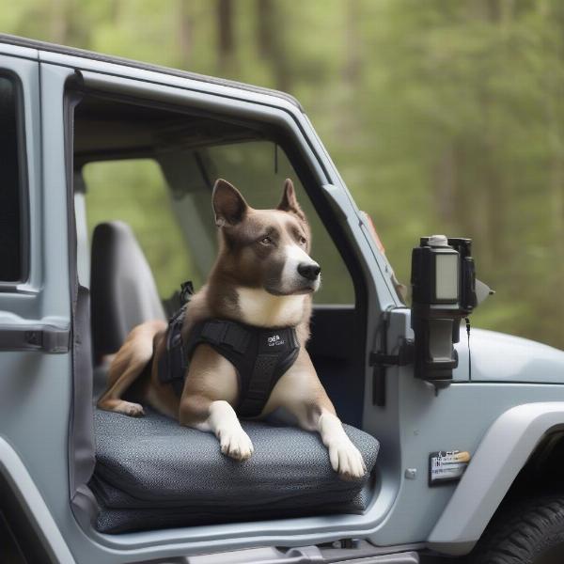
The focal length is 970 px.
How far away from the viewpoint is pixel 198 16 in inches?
498

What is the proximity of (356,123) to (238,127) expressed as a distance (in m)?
9.19

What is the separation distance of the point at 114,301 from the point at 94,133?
0.80 meters

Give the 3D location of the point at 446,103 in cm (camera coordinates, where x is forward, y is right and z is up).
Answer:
(1253, 213, 231)

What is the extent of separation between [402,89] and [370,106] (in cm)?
46

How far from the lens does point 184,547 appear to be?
9.14 feet

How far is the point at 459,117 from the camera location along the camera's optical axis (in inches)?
492

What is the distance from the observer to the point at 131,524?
2781 millimetres

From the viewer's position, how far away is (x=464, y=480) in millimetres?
3260

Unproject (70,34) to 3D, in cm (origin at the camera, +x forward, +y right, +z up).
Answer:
(1211, -266, 310)

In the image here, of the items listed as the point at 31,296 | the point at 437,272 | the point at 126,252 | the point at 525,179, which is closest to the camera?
the point at 31,296

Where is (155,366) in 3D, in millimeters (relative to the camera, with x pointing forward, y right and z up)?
(3664, -480, -319)

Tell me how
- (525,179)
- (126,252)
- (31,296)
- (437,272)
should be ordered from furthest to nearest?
(525,179) → (126,252) → (437,272) → (31,296)

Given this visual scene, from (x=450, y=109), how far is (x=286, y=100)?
31.7 feet

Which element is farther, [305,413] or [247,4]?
[247,4]

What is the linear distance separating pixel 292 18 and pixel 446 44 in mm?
2064

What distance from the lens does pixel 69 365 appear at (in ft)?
8.56

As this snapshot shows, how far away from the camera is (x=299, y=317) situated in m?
3.30

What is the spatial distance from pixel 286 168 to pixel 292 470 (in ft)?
3.60

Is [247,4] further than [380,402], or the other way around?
[247,4]

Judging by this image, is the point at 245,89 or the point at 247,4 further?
the point at 247,4

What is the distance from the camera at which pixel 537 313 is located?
40.4 ft

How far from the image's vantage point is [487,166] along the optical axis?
12703 millimetres
